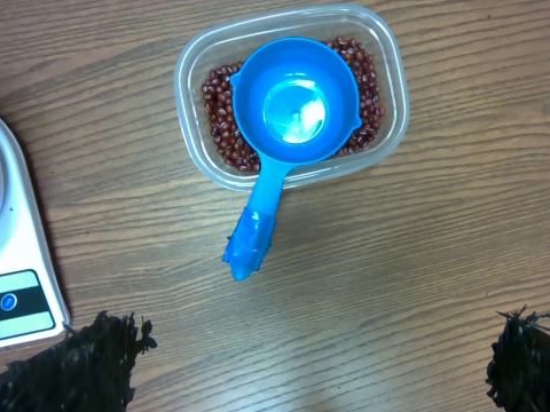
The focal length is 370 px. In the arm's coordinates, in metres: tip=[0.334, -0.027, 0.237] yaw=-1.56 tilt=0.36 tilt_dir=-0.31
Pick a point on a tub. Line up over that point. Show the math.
Tub: pixel (385, 110)
Spot straight below the gripper: (289, 220)
Error right in the image ≈ 0.067 m
Error up in the image ≈ 0.089 m
Image right, in the arm's axes = (cos(yaw), sin(yaw)) = (cos(-1.56), sin(-1.56)) = (0.011, -1.000)
Image up, in the arm's axes = (-sin(yaw), cos(yaw)) = (1.000, 0.011)
Move = error right × image right + error up × image up = 0.067 × (0.011, -1.000) + 0.089 × (1.000, 0.011) = (0.090, -0.066) m
Goal = tip + move = (0.334, -0.027) + (0.090, -0.066) = (0.424, -0.093) m
Distance to move = √(0.090² + (-0.066)²) = 0.112 m
Lined up before moving (within 0.02 m)? 0.112 ≥ 0.02, so no
